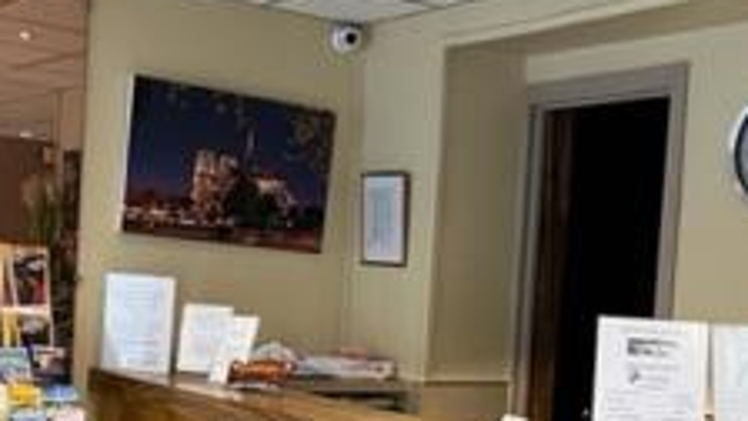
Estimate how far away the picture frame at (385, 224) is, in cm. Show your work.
Endpoints: (386, 169), (384, 267)
Actual size ≈ 39.0 cm
Size in the image = √((386 − 384)² + (267 − 169)²) = 98 px
Focal length ≈ 1230 px
Distance from the camera = focal length × actual size / size in the image = 1230 × 39.0 / 98 = 489.5 cm
